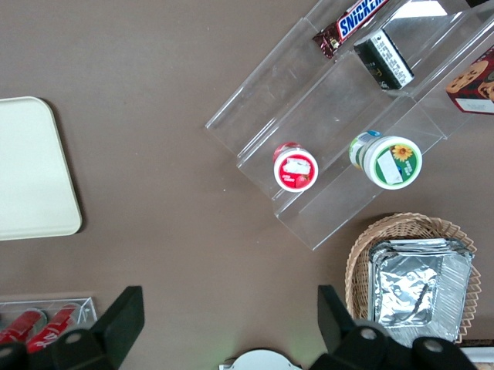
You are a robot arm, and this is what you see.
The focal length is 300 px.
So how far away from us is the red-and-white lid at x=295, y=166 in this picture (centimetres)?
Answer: 36.9 centimetres
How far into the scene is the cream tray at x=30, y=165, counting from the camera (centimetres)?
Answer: 55.5 centimetres
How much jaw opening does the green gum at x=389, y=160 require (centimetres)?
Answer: 5.1 centimetres
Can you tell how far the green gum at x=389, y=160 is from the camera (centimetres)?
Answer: 29.9 centimetres
